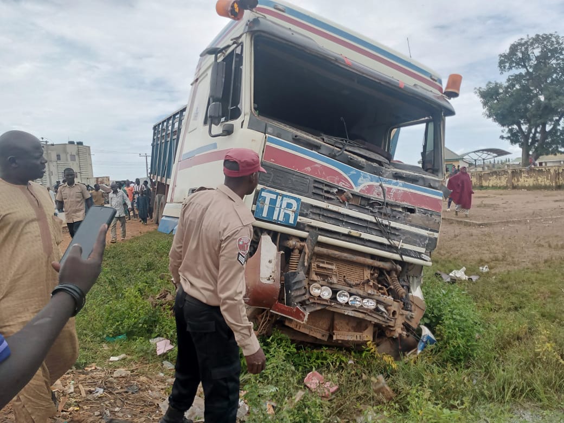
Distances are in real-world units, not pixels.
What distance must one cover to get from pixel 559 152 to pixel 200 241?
3798cm

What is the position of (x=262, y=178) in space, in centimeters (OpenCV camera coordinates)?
(-16, -27, 318)

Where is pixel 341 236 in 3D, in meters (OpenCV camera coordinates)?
(0.52, 0.22, 3.44)

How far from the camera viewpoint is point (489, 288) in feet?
17.8

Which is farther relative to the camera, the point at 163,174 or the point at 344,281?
the point at 163,174

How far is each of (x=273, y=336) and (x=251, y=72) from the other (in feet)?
7.48

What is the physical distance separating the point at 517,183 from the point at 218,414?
76.4ft

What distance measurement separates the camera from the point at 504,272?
19.9 feet

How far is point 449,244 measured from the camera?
8445mm

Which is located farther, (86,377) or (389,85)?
(389,85)

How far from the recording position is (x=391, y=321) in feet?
11.0

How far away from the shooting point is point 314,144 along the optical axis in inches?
134

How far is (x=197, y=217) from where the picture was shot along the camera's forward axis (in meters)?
2.12

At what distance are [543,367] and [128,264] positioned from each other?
6.10 meters

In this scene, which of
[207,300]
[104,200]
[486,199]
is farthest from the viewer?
[486,199]

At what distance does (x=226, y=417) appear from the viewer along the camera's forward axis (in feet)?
6.84

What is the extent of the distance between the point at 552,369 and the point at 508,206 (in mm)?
12286

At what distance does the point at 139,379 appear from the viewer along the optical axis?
3.19 m

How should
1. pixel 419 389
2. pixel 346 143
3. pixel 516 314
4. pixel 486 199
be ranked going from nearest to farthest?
pixel 419 389 → pixel 346 143 → pixel 516 314 → pixel 486 199

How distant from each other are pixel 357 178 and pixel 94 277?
2624 mm

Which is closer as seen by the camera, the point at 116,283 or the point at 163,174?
the point at 116,283

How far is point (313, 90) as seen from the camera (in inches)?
166

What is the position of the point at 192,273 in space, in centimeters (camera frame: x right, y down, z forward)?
(-48, 33, 211)
